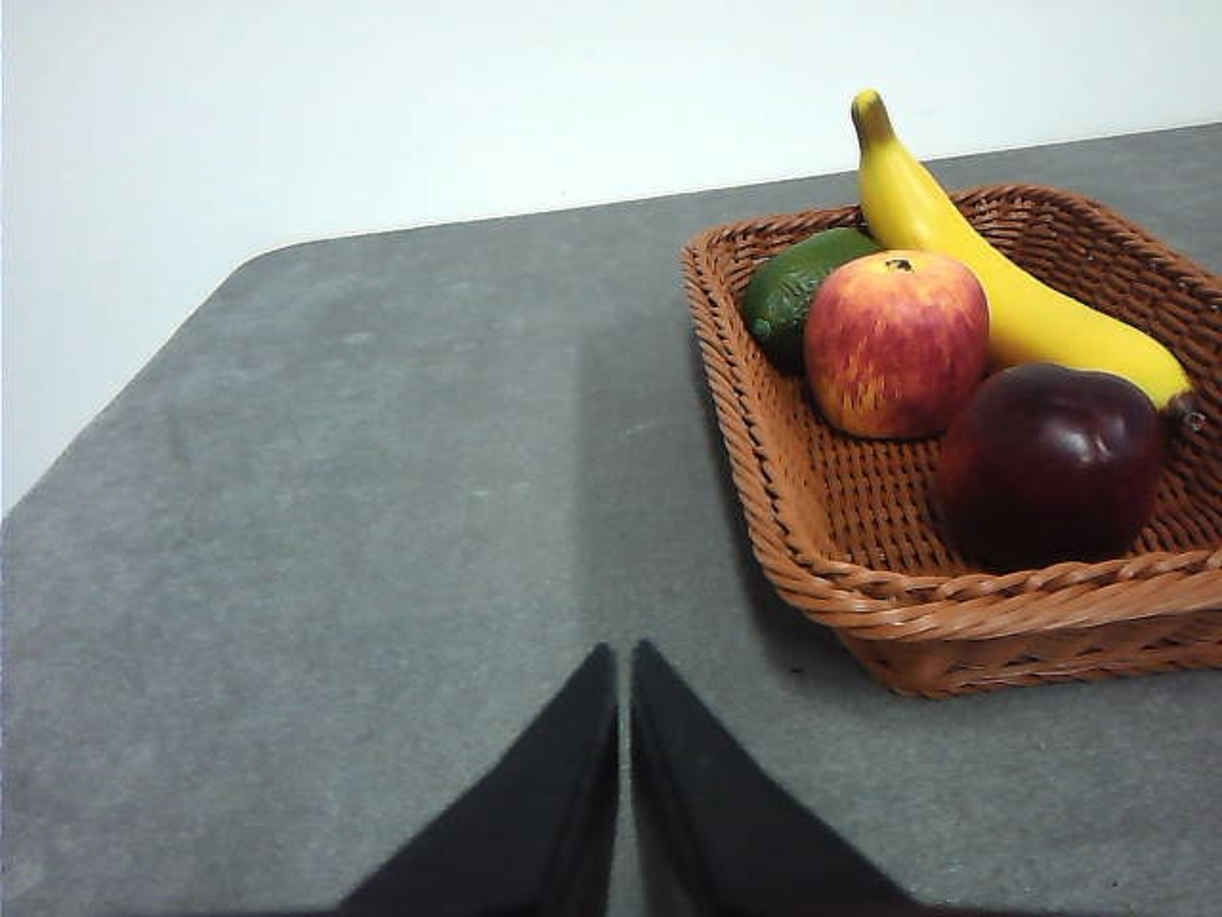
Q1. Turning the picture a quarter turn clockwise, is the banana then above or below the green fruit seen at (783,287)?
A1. below

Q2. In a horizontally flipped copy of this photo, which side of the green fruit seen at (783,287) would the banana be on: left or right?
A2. left

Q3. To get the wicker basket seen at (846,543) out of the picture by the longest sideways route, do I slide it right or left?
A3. left

